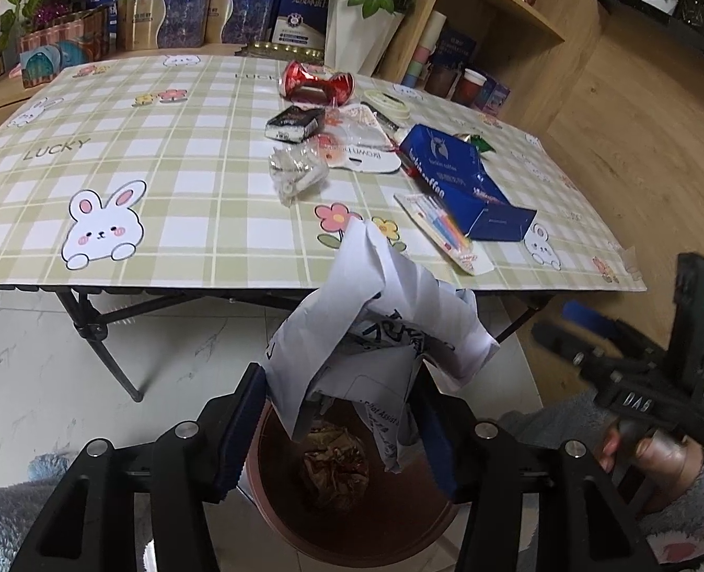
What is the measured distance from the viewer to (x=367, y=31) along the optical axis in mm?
538

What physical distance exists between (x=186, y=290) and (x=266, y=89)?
367 mm

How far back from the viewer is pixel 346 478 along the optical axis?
0.466m

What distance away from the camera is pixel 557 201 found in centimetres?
51.5

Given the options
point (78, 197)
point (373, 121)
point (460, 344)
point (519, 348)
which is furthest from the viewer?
point (519, 348)

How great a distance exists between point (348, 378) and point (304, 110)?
13.34 inches

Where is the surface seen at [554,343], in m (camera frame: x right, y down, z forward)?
(0.129, 0.036, 0.172)

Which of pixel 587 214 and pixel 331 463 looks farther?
pixel 587 214

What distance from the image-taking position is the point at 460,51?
81.8 centimetres

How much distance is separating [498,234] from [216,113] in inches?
14.09

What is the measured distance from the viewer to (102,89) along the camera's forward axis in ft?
1.014

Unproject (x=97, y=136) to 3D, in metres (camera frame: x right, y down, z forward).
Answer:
(-0.282, -0.169, 0.246)

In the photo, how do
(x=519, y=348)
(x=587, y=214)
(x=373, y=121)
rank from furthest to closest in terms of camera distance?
1. (x=519, y=348)
2. (x=587, y=214)
3. (x=373, y=121)

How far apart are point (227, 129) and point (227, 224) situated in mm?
157

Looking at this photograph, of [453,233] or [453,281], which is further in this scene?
[453,233]

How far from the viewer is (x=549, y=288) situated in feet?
1.058

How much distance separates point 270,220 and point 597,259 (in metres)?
0.528

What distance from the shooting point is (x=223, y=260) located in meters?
0.209

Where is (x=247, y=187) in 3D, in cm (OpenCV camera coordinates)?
(-9.0, -8.6, 26.0)

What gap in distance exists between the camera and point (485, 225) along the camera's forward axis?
11.73 inches

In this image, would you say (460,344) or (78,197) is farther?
(78,197)

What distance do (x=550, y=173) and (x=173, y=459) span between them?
819mm

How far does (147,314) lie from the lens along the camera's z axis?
640 millimetres
